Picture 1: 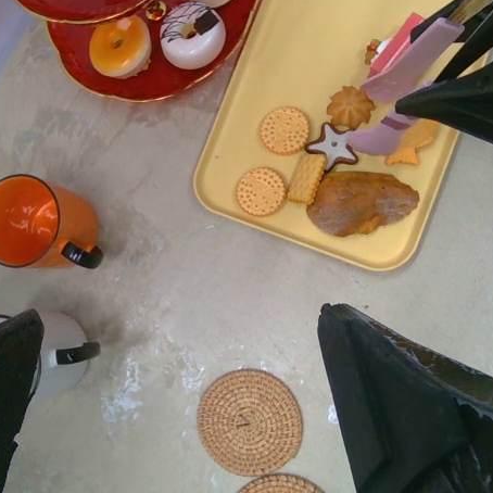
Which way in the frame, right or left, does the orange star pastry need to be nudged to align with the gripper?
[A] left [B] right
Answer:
A
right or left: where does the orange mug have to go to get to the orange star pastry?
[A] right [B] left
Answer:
A
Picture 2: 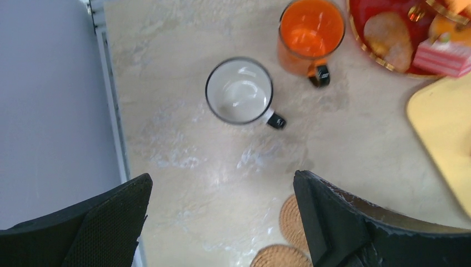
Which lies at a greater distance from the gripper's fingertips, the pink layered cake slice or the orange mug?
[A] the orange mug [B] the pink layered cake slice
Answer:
B
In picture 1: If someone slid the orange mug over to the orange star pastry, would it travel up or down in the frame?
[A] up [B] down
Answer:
A
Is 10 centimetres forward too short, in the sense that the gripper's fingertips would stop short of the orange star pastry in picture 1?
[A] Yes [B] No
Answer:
A
